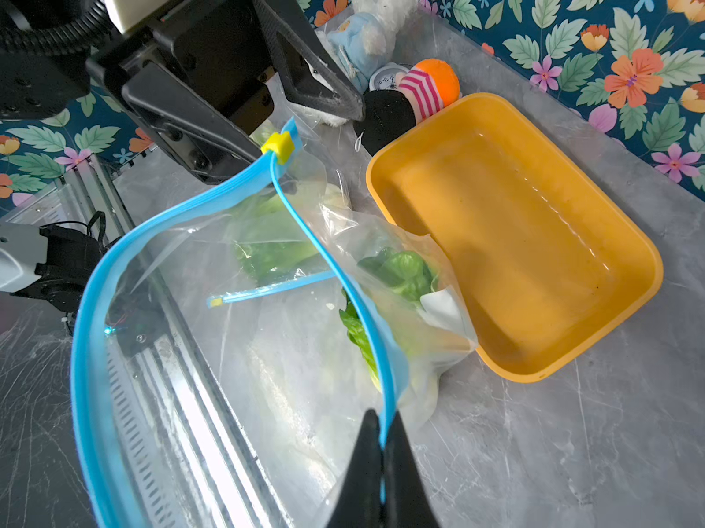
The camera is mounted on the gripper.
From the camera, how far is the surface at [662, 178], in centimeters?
Close to 41.7 cm.
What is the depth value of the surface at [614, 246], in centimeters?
Looks like 36.6 cm.
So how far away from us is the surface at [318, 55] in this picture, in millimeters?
Depth: 152 mm.
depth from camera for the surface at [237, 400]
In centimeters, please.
I'd estimate 44.2 cm.
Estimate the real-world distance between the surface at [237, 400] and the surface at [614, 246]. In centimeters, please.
roughly 55.4 cm
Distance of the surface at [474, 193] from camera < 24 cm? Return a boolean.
false
